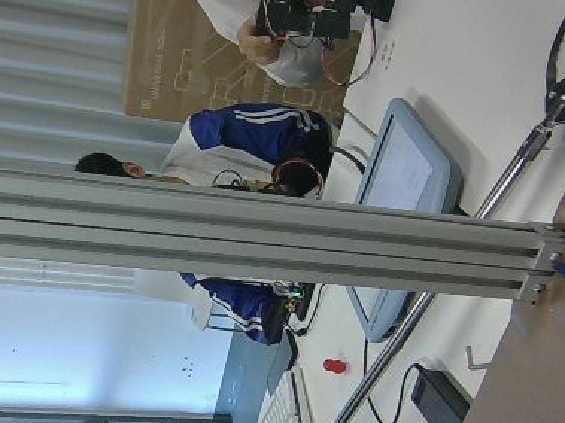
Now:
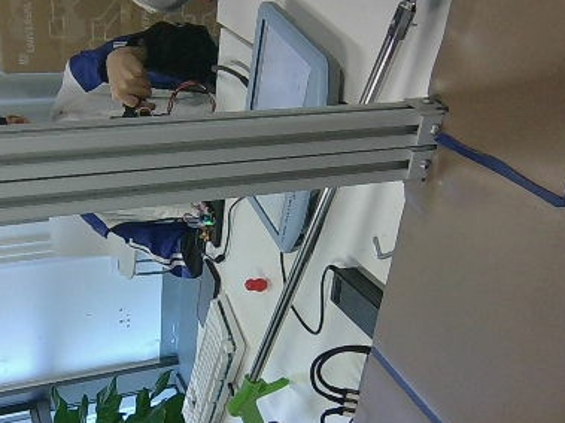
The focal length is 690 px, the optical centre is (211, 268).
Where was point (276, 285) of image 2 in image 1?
[355, 371]
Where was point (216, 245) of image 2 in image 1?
[301, 318]
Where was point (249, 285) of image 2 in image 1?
[327, 365]
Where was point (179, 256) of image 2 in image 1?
[258, 320]
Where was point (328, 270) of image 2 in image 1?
[413, 368]
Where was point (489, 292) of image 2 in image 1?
out of view
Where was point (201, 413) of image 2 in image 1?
out of view
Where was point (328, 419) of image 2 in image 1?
out of view
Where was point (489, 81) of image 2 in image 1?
out of view
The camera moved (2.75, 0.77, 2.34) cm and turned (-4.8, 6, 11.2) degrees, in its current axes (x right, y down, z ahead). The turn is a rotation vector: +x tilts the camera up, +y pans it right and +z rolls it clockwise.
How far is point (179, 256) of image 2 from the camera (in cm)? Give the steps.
Same point in image 1: (258, 320)
Lens distortion: small
With the camera's turn undone = (258, 320) rotated by (4.8, -6, -11.2) degrees = (190, 259)
Shift in x = 190 − 179 = 11 px
Pixels from centre = 190 − 211 = -21 px
Depth = (focal length × move right − pixels from centre × move ahead) ÷ shift = (690 × 2.75 − (-21) × 2.34) ÷ 11 = (1897.5 − (-49.14)) ÷ 11 = 1946.64 ÷ 11 = 177.0 cm
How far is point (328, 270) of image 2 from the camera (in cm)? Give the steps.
Same point in image 1: (413, 368)
Lens distortion: small
With the camera's turn undone = (413, 368) rotated by (4.8, -6, -11.2) degrees = (345, 275)
Shift in x = 345 − 328 = 17 px
Pixels from centre = 345 − 211 = 134 px
Depth = (focal length × move right − pixels from centre × move ahead) ÷ shift = (690 × 2.75 − 134 × 2.34) ÷ 17 = (1897.5 − 313.56) ÷ 17 = 1583.94 ÷ 17 = 93.2 cm
